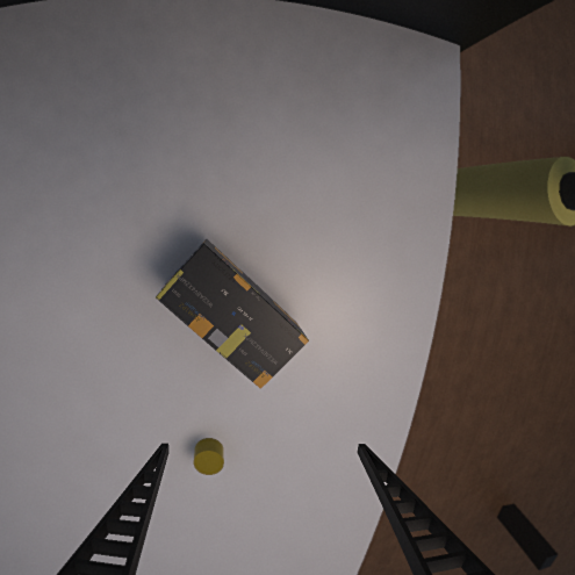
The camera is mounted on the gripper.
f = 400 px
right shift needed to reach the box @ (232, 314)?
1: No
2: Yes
1
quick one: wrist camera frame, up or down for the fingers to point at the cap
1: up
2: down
2
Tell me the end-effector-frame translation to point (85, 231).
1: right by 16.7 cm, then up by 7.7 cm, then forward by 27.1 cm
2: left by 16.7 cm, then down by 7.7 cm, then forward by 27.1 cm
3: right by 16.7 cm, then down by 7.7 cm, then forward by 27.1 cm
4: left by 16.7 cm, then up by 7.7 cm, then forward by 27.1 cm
4
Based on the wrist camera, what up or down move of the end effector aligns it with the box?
Up by 0.4 cm
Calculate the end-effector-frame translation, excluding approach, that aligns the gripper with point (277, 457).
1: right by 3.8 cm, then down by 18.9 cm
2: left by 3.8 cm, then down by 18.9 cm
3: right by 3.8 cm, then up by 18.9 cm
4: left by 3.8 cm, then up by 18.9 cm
1
